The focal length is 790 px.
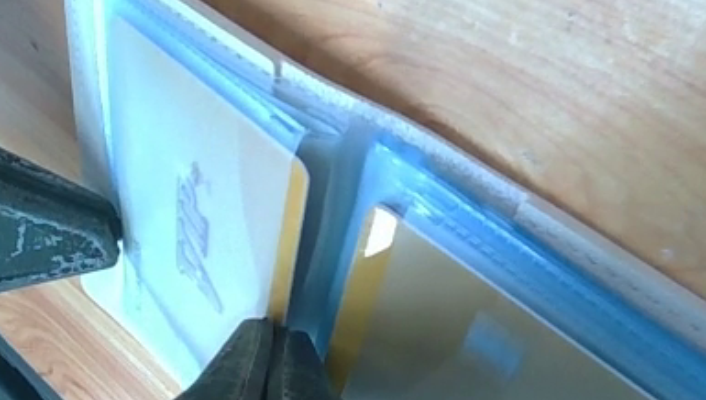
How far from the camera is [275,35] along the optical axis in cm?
13.3

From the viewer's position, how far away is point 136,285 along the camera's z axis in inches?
7.37

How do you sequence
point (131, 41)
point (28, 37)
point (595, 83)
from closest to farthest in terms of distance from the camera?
point (595, 83) < point (131, 41) < point (28, 37)

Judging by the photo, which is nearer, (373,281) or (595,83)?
(595,83)

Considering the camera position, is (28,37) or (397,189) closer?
(397,189)

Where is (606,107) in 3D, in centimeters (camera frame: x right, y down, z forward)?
(3.1, -1.1, 10.1)

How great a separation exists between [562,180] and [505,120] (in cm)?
1.1

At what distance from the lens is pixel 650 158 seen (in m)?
0.099

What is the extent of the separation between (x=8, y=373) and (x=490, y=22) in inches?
10.74

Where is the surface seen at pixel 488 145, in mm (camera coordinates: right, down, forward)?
(19, -8, 114)

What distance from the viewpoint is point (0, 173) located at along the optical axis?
0.163 m

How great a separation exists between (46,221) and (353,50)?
0.082 metres

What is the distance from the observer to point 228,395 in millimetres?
104

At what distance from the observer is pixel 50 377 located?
26.6 cm

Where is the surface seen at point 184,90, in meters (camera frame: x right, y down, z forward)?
(-0.030, -0.019, 0.139)

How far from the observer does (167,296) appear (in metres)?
0.176

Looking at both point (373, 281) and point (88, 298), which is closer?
point (373, 281)

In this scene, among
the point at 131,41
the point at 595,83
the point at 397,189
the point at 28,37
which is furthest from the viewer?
the point at 28,37

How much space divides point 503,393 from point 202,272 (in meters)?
0.068

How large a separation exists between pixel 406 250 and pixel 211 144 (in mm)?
41

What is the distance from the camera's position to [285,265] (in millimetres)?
138

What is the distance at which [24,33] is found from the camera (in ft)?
0.616
